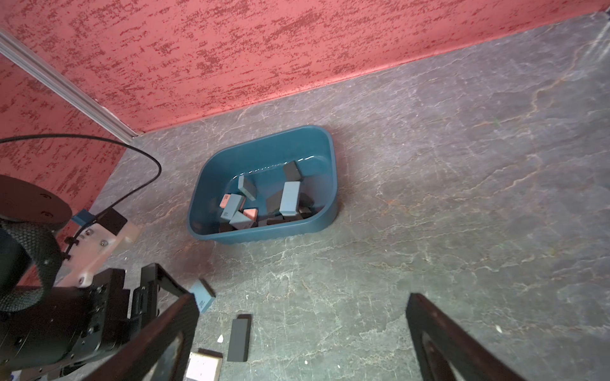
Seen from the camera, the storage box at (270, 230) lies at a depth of 29 cm.
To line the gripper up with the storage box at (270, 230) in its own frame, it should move 4 cm to the left and 9 cm down.
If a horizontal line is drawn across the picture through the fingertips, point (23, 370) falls below it.
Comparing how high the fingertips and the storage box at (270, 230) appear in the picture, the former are lower.
